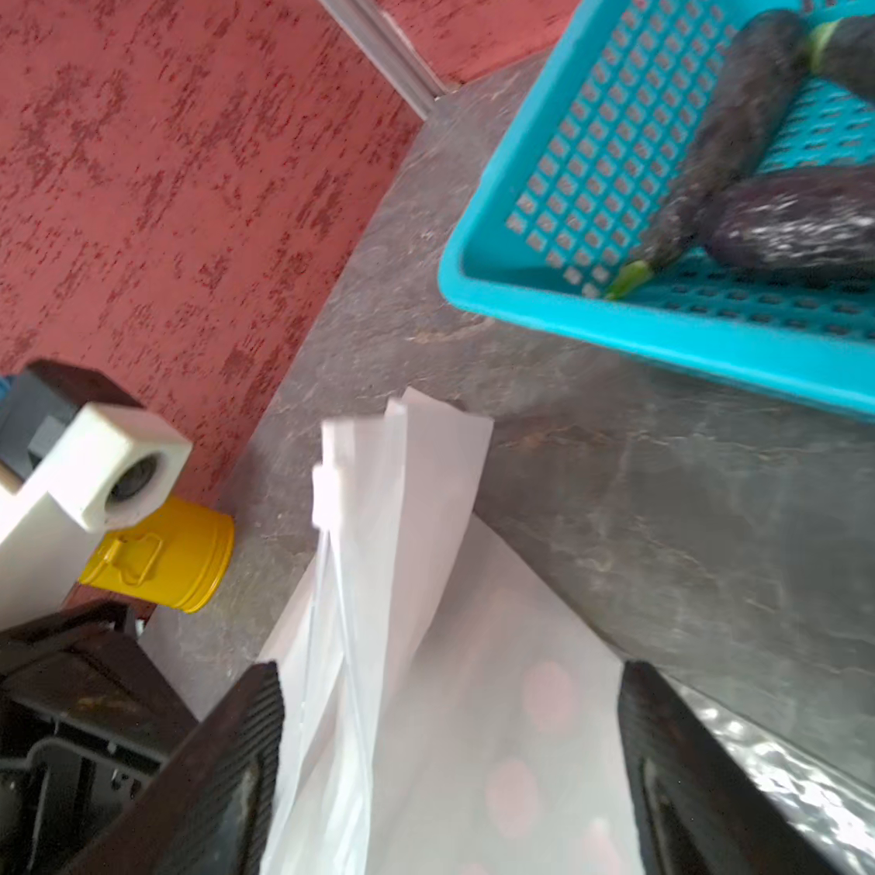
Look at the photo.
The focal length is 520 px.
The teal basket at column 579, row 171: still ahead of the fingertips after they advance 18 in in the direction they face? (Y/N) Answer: N
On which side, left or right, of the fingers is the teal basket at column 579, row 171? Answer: right
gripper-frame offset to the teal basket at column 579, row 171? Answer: 2.5 in right; 2.6 in up; 8.8 in forward
